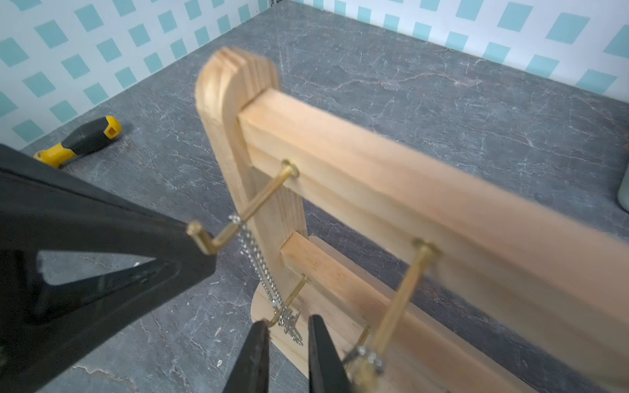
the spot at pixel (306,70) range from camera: 41 cm
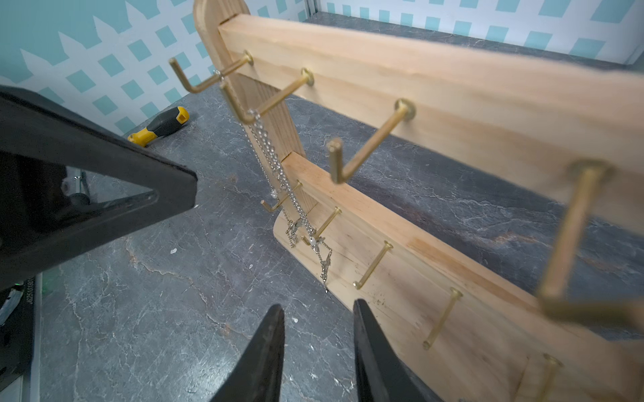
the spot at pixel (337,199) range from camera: 15 cm
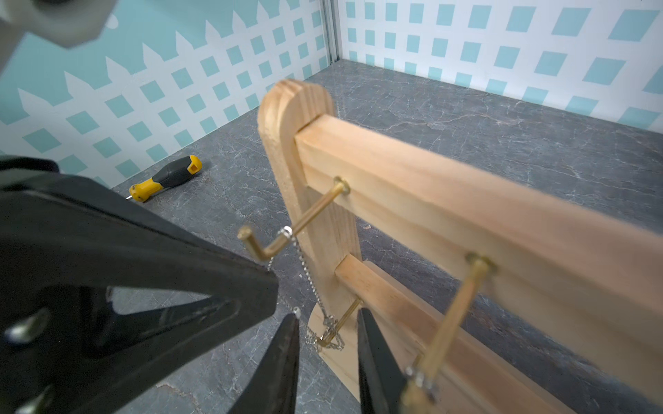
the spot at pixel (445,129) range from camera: 35 cm
